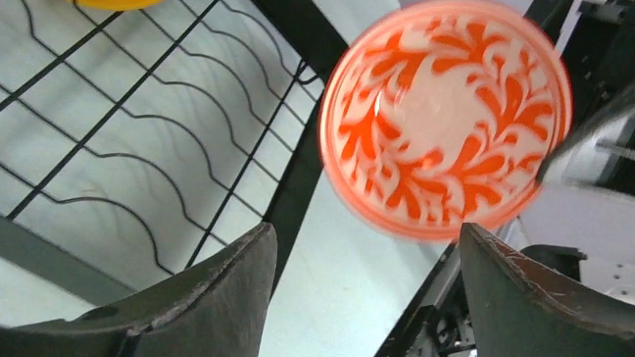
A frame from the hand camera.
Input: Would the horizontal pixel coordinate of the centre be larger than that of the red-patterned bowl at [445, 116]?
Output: No.
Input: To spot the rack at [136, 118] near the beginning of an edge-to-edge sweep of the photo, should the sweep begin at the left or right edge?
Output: Left.
